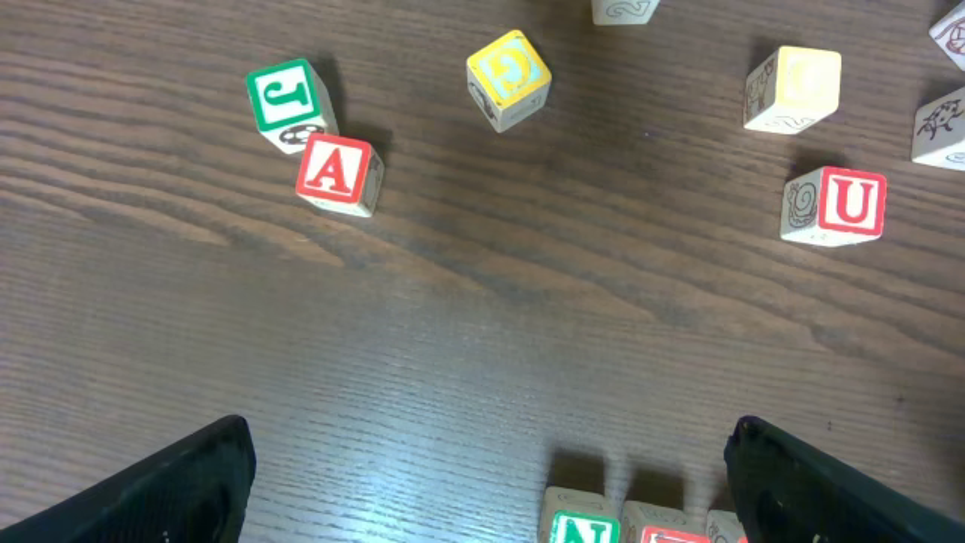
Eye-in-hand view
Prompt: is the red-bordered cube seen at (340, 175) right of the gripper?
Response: Nope.

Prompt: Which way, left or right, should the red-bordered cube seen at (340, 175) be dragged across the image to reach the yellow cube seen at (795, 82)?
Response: Right.

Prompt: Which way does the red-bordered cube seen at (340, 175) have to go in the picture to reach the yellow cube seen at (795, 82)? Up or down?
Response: Up.

